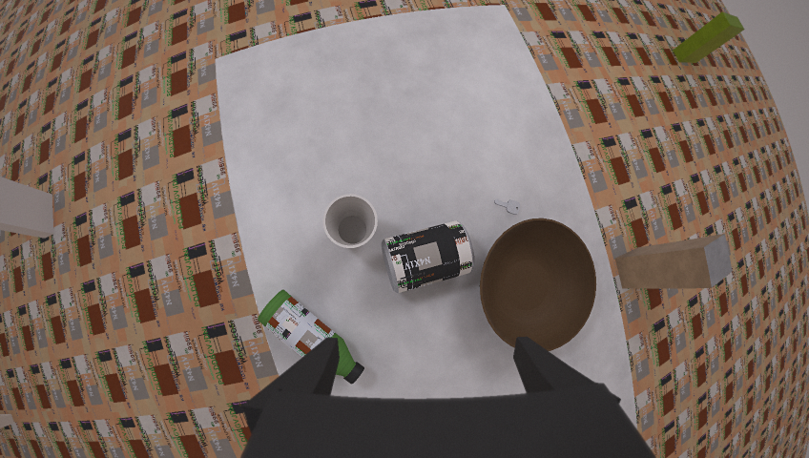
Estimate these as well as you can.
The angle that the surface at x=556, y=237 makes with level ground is 56 degrees.
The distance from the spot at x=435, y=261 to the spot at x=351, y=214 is 141 millimeters.
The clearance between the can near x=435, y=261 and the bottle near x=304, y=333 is 95 millimeters.
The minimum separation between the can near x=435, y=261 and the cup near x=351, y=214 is 17 millimeters.
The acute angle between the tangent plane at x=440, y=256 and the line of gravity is 83 degrees.
